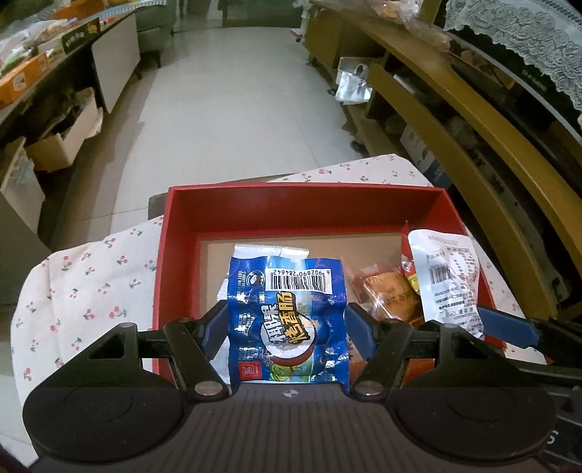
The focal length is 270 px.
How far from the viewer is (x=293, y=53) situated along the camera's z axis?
135.3 cm

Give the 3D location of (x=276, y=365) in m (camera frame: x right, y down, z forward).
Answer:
(-0.007, 0.061, 0.131)

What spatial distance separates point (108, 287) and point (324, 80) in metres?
1.296

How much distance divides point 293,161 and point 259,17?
1.977m

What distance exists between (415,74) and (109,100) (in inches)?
36.22

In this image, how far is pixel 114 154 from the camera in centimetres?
71.5

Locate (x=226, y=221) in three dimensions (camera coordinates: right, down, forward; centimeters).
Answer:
(-6.3, -2.4, 26.1)

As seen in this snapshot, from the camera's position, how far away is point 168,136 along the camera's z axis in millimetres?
788

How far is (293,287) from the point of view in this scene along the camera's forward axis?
0.487 feet

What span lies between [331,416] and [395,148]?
29.22 inches

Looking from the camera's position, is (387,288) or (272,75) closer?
(387,288)

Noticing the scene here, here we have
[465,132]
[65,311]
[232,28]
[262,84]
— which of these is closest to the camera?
[65,311]

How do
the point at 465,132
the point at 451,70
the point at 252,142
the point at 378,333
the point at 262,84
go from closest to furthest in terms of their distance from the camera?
the point at 378,333
the point at 465,132
the point at 451,70
the point at 252,142
the point at 262,84

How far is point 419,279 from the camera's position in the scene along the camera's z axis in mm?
152

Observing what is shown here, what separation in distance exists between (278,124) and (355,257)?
750 millimetres

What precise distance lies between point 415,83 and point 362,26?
0.941ft

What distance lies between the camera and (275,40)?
4.900 ft

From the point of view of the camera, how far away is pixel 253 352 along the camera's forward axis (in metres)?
0.133

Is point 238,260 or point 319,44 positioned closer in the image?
point 238,260

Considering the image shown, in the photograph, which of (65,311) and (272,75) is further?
(272,75)

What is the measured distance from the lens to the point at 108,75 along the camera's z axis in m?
0.621

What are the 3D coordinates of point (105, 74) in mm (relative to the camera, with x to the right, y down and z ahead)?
(-599, -553, 595)

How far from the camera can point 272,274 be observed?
15.1 centimetres
